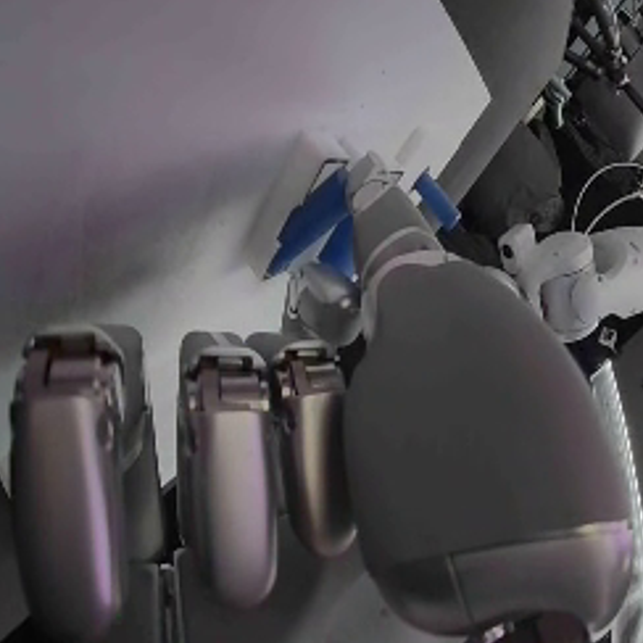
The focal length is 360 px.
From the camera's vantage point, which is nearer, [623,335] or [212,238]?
[212,238]

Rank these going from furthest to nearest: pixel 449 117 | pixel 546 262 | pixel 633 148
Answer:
pixel 633 148 > pixel 546 262 > pixel 449 117

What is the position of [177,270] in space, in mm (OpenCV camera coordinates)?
(-55, -15, 129)

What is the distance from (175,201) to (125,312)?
40 millimetres

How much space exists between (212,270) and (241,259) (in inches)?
0.70

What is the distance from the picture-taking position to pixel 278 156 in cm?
12.9

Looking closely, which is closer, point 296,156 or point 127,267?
point 127,267

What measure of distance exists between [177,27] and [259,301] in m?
0.155

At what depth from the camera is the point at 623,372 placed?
2119 mm

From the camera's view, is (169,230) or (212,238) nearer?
(169,230)

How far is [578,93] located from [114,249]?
5.464 ft

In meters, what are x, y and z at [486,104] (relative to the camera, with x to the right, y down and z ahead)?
(0.168, -0.180, 0.311)

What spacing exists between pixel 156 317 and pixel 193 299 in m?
0.019

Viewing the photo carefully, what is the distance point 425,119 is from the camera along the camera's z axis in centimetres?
21.2

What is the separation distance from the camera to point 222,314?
186 mm

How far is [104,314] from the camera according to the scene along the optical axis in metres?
0.110

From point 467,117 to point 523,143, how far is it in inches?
41.17

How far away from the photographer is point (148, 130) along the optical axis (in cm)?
7.9

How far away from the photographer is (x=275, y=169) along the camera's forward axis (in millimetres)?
134

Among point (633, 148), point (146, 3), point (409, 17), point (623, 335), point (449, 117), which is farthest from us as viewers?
point (623, 335)

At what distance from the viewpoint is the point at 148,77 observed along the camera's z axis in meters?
0.069

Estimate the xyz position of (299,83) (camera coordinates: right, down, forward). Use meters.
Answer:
(-0.008, -0.064, 0.108)

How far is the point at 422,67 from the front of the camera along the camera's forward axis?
160 millimetres
